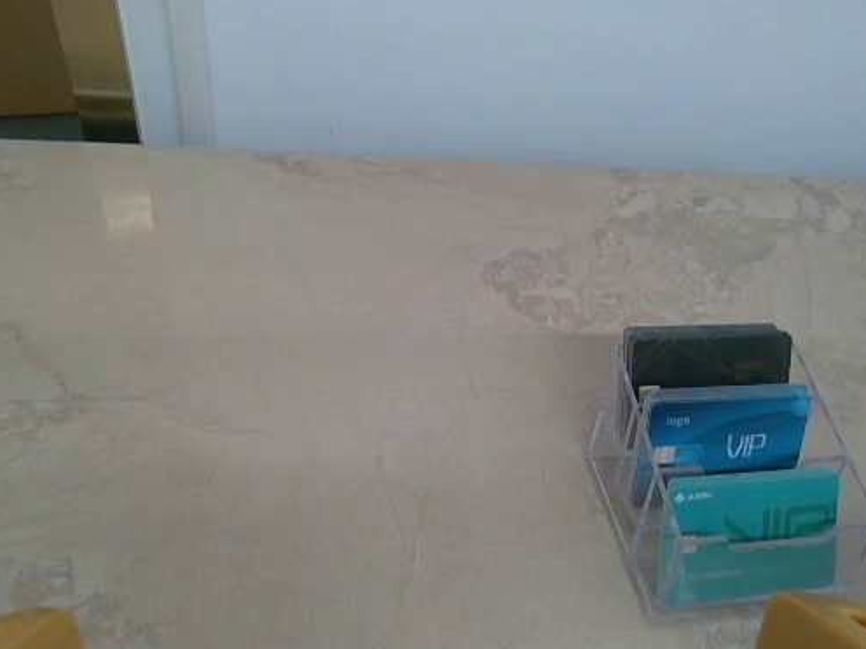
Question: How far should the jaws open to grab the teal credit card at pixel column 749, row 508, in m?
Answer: 0.057

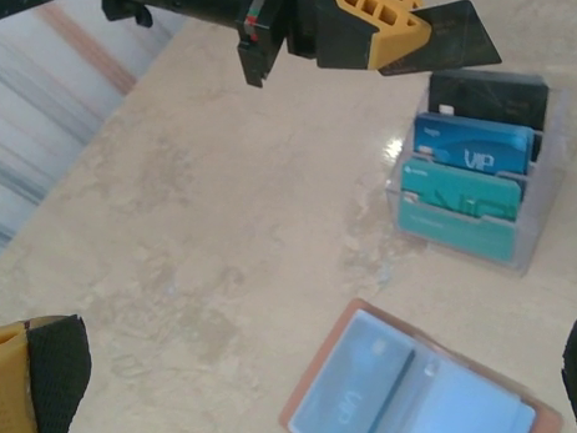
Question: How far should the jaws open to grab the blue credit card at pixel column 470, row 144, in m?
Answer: 0.035

